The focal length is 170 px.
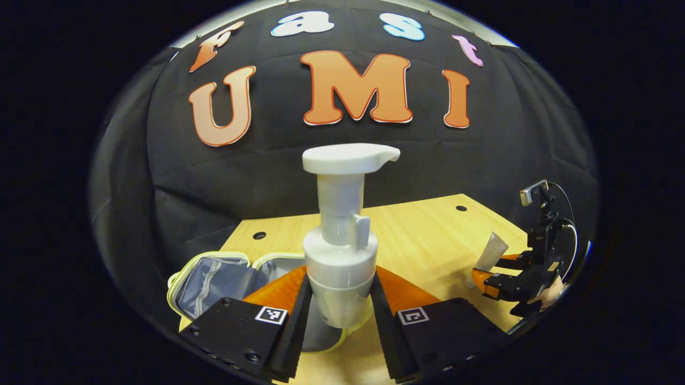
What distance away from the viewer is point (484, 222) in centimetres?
26.0

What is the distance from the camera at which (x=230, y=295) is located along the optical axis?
0.135 meters

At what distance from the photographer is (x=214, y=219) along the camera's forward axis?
32.8 cm

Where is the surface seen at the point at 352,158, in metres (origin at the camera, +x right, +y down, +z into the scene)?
(0.004, -0.016, 0.062)

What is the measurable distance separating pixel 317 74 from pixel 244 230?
0.364 meters

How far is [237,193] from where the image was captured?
0.306 metres

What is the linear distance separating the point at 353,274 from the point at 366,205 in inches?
11.52

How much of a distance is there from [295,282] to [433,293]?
170 mm

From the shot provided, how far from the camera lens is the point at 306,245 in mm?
88

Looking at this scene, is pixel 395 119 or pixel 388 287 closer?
pixel 388 287

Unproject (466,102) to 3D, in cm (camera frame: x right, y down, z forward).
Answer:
(27.1, -22.9, 23.9)

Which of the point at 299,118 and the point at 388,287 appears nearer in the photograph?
the point at 388,287

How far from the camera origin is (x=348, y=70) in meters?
0.198

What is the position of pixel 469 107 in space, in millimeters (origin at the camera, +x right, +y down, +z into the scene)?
(280, -221, 246)

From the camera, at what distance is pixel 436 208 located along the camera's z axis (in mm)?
339

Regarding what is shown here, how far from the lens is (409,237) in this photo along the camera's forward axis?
27.1cm

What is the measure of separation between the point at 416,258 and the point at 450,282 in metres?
0.070

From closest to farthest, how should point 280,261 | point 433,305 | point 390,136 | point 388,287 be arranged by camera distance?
point 433,305 → point 388,287 → point 280,261 → point 390,136

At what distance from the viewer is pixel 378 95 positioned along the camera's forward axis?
22.9 centimetres

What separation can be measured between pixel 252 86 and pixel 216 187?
9.22 inches

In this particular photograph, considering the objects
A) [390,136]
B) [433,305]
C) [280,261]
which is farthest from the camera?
[390,136]

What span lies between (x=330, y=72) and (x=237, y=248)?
14.95 inches

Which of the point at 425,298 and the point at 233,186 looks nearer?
the point at 425,298
